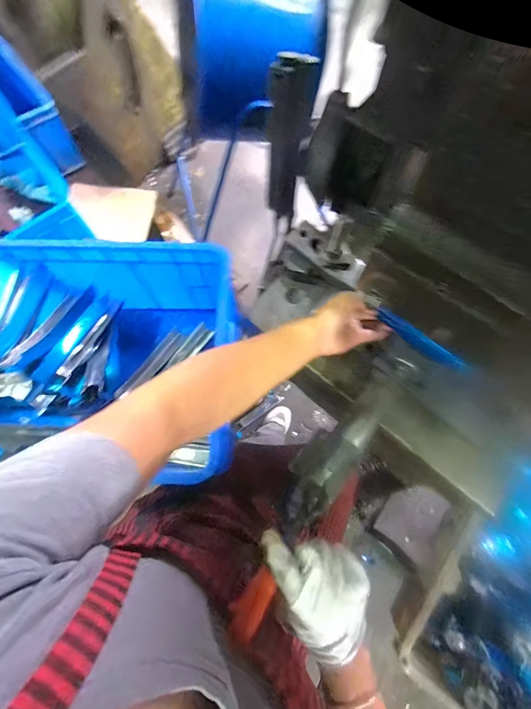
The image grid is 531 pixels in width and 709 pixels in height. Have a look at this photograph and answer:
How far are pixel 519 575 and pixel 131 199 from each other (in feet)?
3.86

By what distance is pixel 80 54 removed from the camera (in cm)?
105.0

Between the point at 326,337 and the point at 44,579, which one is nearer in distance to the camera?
the point at 44,579

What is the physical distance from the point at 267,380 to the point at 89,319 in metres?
0.42

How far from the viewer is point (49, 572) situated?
6.59 inches

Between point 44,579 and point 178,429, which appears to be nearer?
point 44,579

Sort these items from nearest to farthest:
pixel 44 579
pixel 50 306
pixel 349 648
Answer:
1. pixel 44 579
2. pixel 349 648
3. pixel 50 306

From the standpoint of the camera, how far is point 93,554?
21.0 cm

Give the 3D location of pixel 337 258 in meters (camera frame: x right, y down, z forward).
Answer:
(0.105, -0.141, 0.477)

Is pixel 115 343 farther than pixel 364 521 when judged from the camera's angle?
No

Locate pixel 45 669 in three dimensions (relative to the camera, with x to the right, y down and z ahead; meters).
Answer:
(-0.096, 0.137, 0.142)

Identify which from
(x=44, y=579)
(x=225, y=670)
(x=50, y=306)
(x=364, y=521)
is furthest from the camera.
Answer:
(x=364, y=521)

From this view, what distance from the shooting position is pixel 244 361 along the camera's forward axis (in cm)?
34.5

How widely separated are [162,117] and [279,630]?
69.16 inches

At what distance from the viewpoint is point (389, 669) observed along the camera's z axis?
3.065 ft

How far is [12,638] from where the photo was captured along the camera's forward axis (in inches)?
5.36

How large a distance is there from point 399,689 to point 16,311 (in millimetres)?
1326

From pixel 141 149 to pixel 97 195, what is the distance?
0.74m

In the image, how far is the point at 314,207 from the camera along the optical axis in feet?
2.03

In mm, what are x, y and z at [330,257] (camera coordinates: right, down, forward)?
(97, -144, 480)

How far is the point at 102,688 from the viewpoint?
0.15 meters

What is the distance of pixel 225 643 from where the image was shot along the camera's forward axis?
0.21 meters

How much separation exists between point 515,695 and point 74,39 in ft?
6.15
